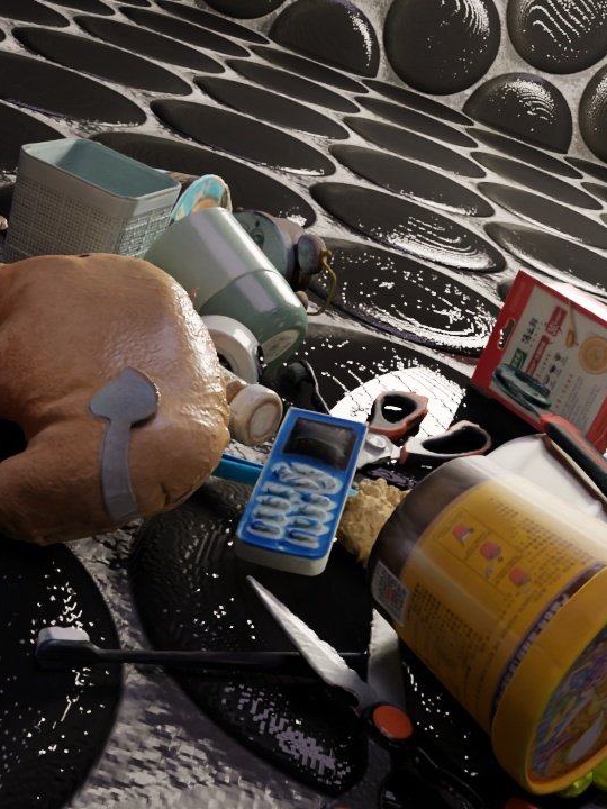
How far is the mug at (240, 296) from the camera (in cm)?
75.0
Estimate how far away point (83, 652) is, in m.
0.467
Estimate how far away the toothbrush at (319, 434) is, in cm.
71.4
